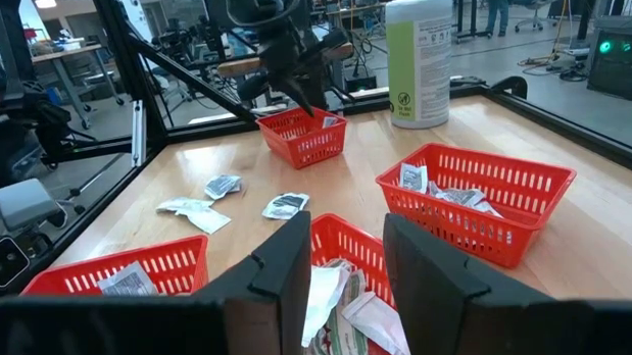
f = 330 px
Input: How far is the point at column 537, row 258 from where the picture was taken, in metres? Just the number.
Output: 0.293
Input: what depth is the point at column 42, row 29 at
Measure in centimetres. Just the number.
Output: 316.9
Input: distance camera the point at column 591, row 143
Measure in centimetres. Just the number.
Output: 44.0
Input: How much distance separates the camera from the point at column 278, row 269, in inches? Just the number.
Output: 2.6
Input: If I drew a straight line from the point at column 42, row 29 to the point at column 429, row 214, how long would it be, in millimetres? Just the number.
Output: 4198
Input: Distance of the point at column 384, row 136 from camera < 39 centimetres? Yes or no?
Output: no
